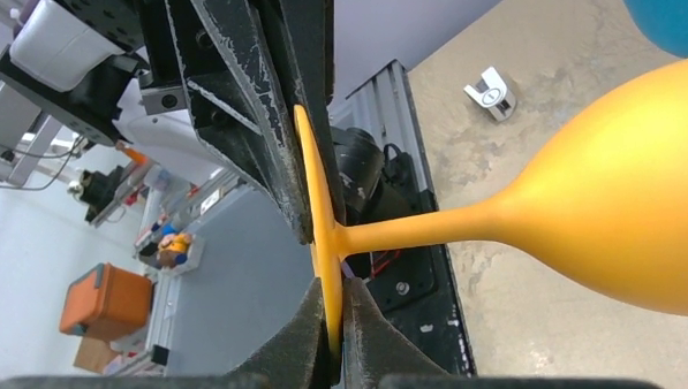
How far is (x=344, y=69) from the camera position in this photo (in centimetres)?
75.9

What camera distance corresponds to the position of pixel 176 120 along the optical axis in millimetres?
477

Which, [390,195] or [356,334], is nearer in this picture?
[356,334]

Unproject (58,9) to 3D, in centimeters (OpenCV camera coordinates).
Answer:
(-18.9, -12.2, 33.8)

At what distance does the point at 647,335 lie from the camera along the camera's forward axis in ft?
1.114

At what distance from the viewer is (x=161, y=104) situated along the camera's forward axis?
201 mm

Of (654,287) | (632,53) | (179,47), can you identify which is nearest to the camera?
(654,287)

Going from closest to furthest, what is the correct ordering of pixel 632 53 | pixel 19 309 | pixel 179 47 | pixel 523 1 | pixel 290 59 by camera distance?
pixel 290 59 → pixel 179 47 → pixel 632 53 → pixel 523 1 → pixel 19 309

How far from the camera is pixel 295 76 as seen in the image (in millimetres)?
156

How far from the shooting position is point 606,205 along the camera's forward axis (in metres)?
0.121

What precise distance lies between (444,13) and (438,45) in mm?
49

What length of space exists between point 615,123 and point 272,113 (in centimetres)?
9.2

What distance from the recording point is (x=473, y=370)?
0.419 meters

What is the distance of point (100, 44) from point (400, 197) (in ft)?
1.021

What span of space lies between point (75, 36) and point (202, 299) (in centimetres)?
51.7

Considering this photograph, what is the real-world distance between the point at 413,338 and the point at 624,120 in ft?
1.263

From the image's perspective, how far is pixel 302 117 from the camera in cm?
13.9

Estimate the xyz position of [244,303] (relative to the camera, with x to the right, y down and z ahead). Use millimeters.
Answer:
(-141, 155, 700)

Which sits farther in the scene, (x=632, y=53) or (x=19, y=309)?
(x=19, y=309)

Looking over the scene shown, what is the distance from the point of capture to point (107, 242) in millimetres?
2903

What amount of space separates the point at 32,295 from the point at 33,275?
0.351 feet

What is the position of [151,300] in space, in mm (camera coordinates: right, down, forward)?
(-547, 303, 1399)

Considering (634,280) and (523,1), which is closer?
(634,280)
